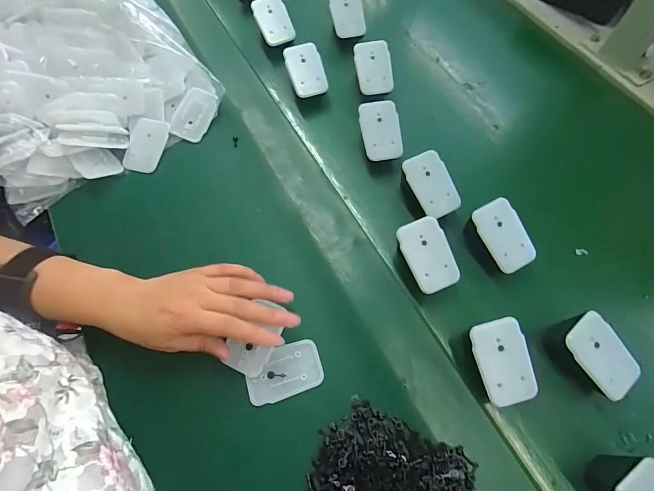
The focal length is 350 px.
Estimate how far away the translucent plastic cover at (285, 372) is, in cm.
32.8
